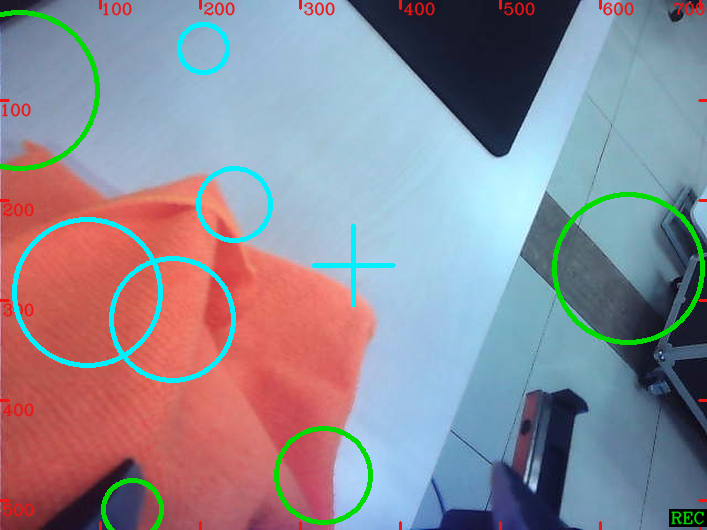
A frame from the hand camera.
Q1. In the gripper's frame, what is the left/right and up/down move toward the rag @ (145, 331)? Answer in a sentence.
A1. That's 1.8 inches left and 0.1 inches up.

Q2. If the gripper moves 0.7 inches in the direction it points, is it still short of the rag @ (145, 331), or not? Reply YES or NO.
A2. YES

